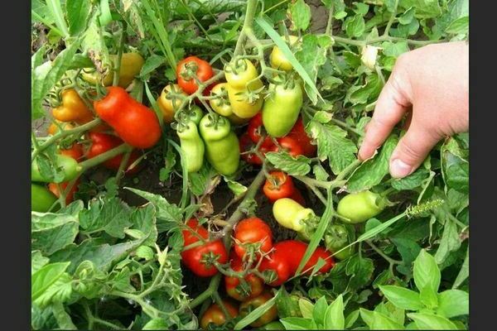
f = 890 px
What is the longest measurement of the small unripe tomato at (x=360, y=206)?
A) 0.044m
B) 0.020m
A)
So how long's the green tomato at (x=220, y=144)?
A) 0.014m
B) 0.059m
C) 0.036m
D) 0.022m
B)
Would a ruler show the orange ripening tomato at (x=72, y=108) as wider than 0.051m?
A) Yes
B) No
B)
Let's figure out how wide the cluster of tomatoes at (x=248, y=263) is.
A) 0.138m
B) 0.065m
A)
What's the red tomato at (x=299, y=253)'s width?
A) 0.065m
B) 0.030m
B)
